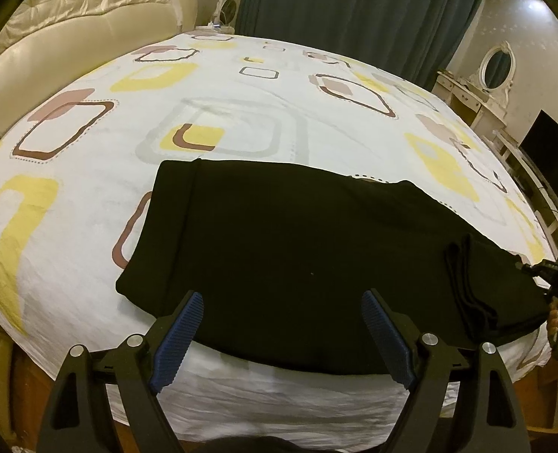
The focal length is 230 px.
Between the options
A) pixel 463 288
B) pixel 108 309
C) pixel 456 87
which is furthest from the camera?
pixel 456 87

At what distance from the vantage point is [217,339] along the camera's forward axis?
0.477 feet

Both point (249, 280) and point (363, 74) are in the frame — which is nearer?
point (249, 280)

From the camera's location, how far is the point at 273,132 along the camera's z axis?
33.9cm

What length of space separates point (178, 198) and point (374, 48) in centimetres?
307.2

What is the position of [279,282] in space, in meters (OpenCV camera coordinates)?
(0.001, 0.044, 0.180)

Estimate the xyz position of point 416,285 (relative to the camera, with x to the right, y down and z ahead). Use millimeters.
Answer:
(144, 61, 205)

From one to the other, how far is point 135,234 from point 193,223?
6.3 cm

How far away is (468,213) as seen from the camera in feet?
1.09

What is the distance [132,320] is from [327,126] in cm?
41.0

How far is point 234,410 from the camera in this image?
12.5 cm

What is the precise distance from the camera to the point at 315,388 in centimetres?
14.1

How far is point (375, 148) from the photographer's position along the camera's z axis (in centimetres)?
38.0

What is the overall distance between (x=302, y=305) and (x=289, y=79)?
60.3 cm

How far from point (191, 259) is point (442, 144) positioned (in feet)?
2.29

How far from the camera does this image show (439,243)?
9.59 inches

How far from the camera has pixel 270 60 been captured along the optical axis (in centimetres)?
67.7

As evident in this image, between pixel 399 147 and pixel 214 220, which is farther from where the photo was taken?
pixel 399 147

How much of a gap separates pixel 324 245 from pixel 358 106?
47.6 centimetres

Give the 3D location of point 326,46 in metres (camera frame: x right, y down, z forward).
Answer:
(0.558, -2.156, 2.089)

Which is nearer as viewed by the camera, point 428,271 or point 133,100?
point 428,271

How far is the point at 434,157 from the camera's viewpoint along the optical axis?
1.449 ft

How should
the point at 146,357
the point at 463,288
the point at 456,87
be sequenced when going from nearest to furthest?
1. the point at 146,357
2. the point at 463,288
3. the point at 456,87
